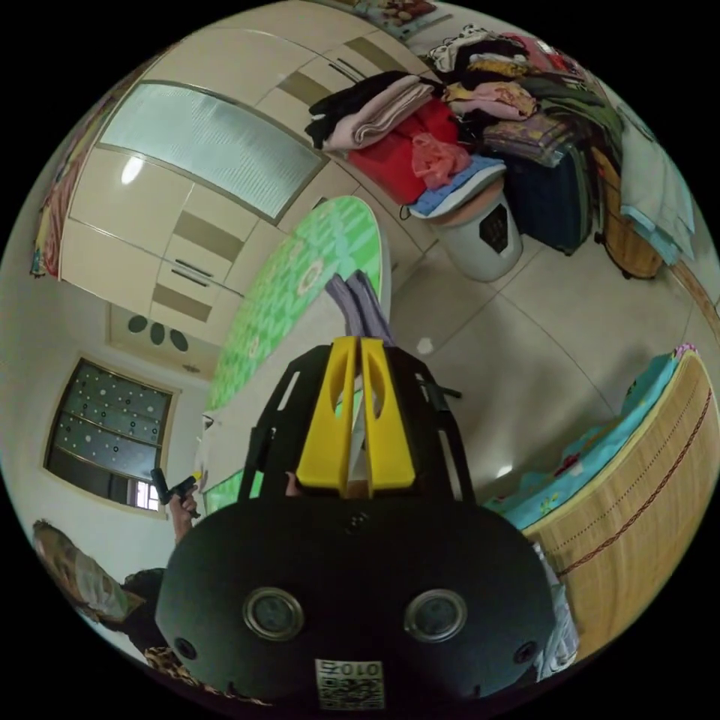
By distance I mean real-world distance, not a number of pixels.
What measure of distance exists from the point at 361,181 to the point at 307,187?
0.819 ft

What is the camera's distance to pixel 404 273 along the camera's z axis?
1.183 meters

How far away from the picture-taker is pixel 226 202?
0.662m

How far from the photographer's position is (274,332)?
1.144ft

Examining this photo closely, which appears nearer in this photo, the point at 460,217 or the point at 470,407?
the point at 460,217

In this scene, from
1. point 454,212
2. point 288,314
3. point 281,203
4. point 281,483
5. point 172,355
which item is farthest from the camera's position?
point 172,355

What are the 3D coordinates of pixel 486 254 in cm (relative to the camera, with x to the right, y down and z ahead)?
(50.9, -46.0, 69.8)

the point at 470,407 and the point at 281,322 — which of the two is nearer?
the point at 281,322

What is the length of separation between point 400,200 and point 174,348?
2.401 m

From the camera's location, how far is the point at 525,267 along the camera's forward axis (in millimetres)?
704

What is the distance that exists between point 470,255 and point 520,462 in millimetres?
823

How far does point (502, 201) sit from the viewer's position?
1.730 feet

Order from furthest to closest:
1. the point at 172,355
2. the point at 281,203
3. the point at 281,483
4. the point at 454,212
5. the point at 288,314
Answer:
the point at 172,355, the point at 281,203, the point at 454,212, the point at 288,314, the point at 281,483

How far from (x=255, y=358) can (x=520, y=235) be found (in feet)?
3.816

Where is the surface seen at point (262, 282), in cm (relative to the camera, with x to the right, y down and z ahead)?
(-34.1, -28.9, 63.7)

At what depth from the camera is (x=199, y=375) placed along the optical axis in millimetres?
2054

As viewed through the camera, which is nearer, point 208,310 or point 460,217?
point 460,217

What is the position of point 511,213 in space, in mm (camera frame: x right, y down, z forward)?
(610, -627, 586)

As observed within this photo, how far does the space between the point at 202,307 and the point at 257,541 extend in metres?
1.391

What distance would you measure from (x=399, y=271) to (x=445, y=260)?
276 mm

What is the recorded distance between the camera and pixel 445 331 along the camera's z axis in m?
0.957

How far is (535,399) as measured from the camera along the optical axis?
1.933ft

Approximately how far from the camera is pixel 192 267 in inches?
32.06
